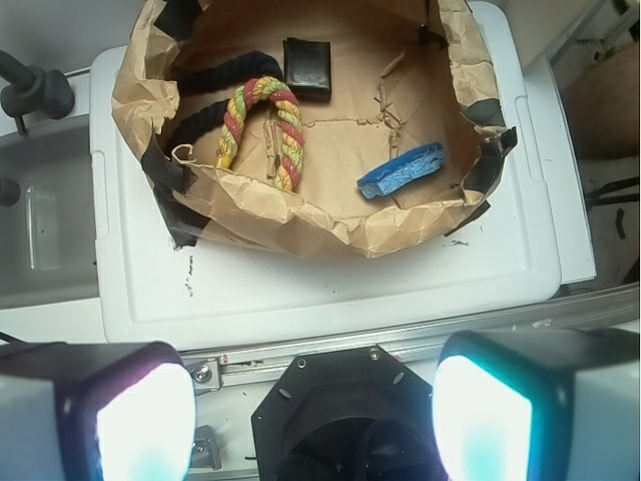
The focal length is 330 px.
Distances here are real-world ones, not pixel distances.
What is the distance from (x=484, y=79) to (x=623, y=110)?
25.4 cm

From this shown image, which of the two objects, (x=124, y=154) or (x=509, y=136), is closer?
(x=509, y=136)

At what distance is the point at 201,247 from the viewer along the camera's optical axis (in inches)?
11.11

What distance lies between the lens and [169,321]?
277 millimetres

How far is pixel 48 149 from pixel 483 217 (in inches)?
16.67

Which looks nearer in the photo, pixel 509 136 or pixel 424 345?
pixel 509 136

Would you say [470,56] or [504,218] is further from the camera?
[504,218]

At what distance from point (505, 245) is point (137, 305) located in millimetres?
320

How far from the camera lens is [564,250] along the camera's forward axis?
0.886ft

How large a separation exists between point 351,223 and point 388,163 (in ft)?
0.383

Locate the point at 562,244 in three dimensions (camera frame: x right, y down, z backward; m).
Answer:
(0.222, -0.001, -0.271)

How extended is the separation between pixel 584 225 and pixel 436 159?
146 mm

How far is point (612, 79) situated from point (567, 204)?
17.6 centimetres

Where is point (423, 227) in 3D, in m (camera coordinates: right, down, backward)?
(0.068, -0.010, -0.190)

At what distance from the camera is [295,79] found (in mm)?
293

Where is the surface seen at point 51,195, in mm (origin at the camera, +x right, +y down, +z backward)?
(-254, -50, -315)

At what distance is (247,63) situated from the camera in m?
0.294

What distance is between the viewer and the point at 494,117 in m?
0.188

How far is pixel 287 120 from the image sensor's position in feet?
0.919

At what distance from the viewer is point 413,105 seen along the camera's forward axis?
0.297m

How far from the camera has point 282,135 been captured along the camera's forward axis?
281 mm
